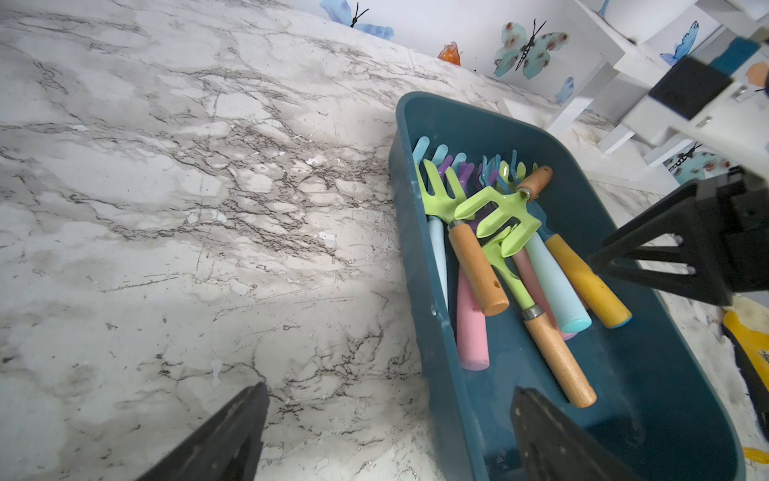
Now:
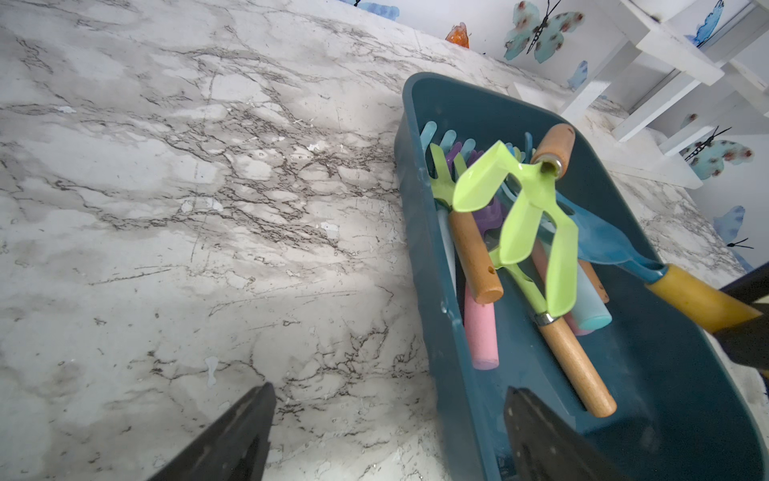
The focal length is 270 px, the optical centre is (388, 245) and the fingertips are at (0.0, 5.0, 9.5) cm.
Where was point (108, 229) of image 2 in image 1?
[119, 239]
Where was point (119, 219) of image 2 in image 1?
[129, 230]
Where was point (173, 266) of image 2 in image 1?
[179, 274]
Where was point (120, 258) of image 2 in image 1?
[130, 266]
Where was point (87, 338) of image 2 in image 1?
[99, 342]
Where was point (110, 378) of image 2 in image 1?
[121, 380]
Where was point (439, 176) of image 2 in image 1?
[432, 187]
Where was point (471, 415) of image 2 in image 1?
[459, 413]
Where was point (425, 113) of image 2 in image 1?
[418, 129]
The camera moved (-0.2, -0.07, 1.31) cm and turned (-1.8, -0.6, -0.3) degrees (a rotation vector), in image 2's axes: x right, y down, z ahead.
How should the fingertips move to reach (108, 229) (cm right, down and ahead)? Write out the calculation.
Same point in image 1: (119, 239)
Lens distortion: small
With the camera's turn undone = (119, 239) rotated by (1.8, 0.6, 0.3) degrees = (124, 229)
Shift in x = 124 − 108 = 16 px
Pixels from centre = 124 − 388 = -264 px
Depth = (focal length × move right − pixels from centre × move ahead) ÷ shift = (270 × (-0.2) − (-264) × 1.31) ÷ 16 = (-54 − (-345.84)) ÷ 16 = 291.84 ÷ 16 = 18.2 cm
Right of the camera = (x − centre x) × depth ÷ focal length = (108 − 388) × 18.2 ÷ 270 = -18.9 cm
Down from the camera = (y − centre y) × depth ÷ focal length = (229 − 245) × 18.2 ÷ 270 = -1.1 cm
Offset = (right, down, depth) − fingertips = (-18.9, -1.1, 18.2) − (0.0, 5.0, 9.5) = (-18.9, -6.1, 8.7) cm
Between the fingers? no
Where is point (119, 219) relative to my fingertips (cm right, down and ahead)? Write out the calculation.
Same point in image 1: (129, 230)
Lens distortion: small
With the camera's turn undone = (129, 230) rotated by (1.8, 0.6, 0.3) degrees = (134, 220)
Shift in x = 134 − 119 = 15 px
Pixels from centre = 134 − 388 = -254 px
Depth = (focal length × move right − pixels from centre × move ahead) ÷ shift = (270 × (-0.2) − (-254) × 1.31) ÷ 15 = (-54 − (-332.74)) ÷ 15 = 278.74 ÷ 15 = 18.6 cm
Right of the camera = (x − centre x) × depth ÷ focal length = (119 − 388) × 18.6 ÷ 270 = -18.5 cm
Down from the camera = (y − centre y) × depth ÷ focal length = (219 − 245) × 18.6 ÷ 270 = -1.8 cm
Offset = (right, down, depth) − fingertips = (-18.5, -1.8, 18.6) − (0.0, 5.0, 9.5) = (-18.5, -6.8, 9.1) cm
Between the fingers? no
